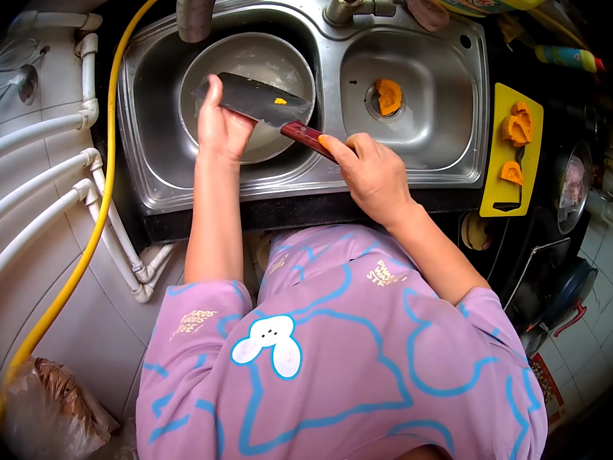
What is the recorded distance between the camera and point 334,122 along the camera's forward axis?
372 millimetres

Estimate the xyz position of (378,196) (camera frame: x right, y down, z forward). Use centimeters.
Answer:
(9.2, -4.3, 28.8)

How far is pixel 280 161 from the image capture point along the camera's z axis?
17.80 inches

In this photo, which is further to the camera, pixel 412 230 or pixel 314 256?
pixel 314 256

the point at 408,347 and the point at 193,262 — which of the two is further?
the point at 193,262

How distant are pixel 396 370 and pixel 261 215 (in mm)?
358

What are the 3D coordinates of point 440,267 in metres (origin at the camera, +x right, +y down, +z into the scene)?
(0.185, 0.050, 0.285)

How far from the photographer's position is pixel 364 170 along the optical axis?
0.27 metres

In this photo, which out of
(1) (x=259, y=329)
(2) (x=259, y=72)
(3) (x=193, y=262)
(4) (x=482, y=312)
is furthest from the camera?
(2) (x=259, y=72)

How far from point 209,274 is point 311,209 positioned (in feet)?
0.72

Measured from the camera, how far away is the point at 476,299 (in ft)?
0.81

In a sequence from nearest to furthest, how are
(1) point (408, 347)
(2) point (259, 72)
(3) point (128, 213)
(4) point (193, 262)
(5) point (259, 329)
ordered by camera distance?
(1) point (408, 347), (5) point (259, 329), (4) point (193, 262), (3) point (128, 213), (2) point (259, 72)

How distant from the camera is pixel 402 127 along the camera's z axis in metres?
0.52

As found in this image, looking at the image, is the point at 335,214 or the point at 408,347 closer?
the point at 408,347

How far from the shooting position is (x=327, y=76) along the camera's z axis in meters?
0.33

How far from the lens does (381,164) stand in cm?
27.4

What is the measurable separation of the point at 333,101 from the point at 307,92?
4.74 inches

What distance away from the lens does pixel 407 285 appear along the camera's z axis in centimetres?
24.9

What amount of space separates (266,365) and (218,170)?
241 millimetres

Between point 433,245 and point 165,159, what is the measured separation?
1.695ft

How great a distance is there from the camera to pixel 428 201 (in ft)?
1.43

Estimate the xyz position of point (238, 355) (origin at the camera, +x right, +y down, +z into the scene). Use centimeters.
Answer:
(-5.6, 10.3, 16.8)

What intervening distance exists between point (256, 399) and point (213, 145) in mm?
289
